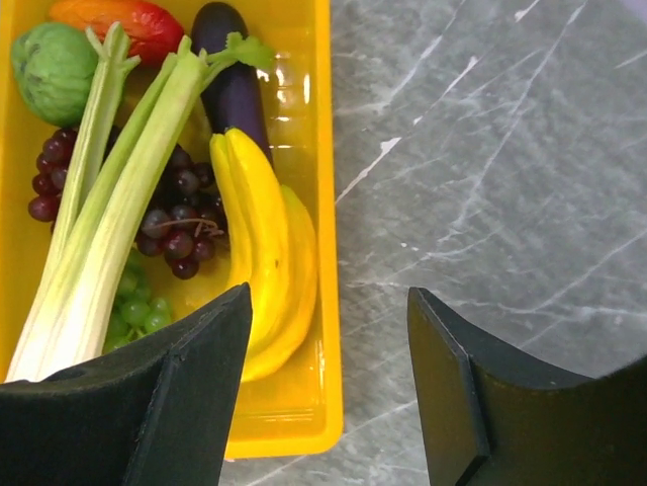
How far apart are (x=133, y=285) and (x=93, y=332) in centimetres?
4.8

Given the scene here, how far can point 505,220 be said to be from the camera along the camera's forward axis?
15.42 inches

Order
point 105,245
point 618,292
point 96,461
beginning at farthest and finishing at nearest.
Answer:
point 618,292 > point 105,245 > point 96,461

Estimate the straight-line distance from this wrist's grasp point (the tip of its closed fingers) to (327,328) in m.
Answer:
0.168

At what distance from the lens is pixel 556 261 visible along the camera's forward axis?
15.27 inches

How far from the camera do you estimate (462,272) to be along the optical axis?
0.383m

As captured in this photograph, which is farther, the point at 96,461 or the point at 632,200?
the point at 632,200

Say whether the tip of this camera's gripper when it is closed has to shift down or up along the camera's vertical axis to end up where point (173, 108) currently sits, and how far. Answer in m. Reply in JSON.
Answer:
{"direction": "up", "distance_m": 0.109}

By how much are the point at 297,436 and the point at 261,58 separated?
11.31 inches

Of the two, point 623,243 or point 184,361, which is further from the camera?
point 623,243

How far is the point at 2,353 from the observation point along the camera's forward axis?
1.021 ft

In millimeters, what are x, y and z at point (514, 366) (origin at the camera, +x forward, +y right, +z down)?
(77, 34, 22)

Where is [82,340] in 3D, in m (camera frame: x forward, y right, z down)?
(0.295, -0.158, 0.064)

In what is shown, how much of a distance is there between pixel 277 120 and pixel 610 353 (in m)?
0.364

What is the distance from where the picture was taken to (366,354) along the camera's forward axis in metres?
0.371

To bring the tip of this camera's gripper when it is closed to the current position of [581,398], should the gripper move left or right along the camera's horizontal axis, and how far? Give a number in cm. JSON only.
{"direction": "right", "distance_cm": 2.3}

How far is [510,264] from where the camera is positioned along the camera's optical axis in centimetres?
38.6

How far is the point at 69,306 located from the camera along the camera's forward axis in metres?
0.293

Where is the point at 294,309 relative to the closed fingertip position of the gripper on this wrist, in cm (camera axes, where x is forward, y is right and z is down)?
(17.6, -2.3, 3.1)

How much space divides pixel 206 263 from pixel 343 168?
0.144 meters

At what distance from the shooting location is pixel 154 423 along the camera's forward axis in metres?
0.075

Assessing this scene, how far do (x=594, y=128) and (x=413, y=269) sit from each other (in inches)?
9.00

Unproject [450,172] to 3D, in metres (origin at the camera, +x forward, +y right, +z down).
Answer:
(0.396, 0.116, -0.064)

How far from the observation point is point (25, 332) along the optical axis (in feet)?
0.997

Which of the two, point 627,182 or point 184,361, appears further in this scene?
point 627,182

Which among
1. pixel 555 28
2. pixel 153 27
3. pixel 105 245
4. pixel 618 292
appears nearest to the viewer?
pixel 105 245

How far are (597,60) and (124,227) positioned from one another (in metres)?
0.455
